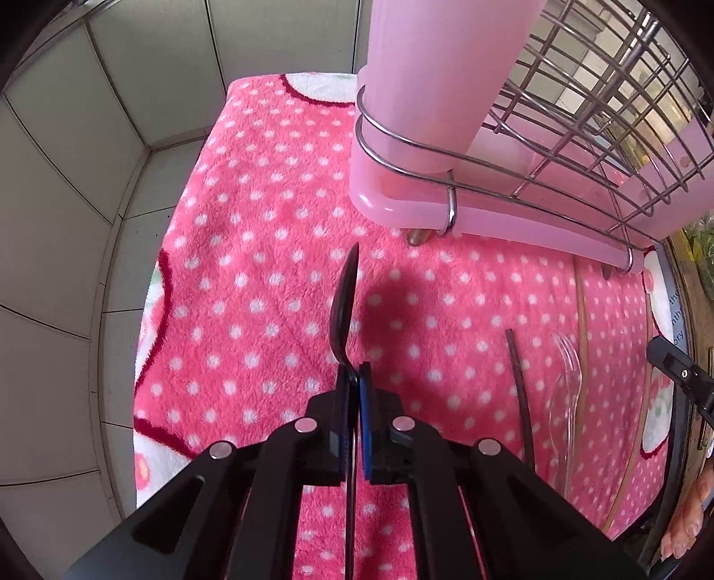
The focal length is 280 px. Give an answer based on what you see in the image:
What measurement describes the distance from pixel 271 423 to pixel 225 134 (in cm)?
19.5

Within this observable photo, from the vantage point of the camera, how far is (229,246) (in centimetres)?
14.7

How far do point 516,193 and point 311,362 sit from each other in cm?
14.1

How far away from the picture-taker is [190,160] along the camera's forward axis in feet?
2.462

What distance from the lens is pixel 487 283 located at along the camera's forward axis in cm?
15.4

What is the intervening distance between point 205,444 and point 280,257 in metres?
0.110

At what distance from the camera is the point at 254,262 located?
5.65 inches

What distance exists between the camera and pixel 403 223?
131 mm

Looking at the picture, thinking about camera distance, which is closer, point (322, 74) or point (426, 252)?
point (426, 252)

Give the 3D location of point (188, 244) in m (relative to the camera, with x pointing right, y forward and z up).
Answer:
(-0.098, 0.139, 0.034)

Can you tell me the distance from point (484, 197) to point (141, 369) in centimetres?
21.0

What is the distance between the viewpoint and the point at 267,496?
48mm

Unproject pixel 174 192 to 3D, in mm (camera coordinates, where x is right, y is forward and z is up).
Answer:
(-589, 708, 359)

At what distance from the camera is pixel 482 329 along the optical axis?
0.478 feet

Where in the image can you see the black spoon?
(345, 308)

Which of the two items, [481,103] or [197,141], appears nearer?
[481,103]

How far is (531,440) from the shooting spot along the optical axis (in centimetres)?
12.6

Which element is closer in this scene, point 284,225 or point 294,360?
point 294,360
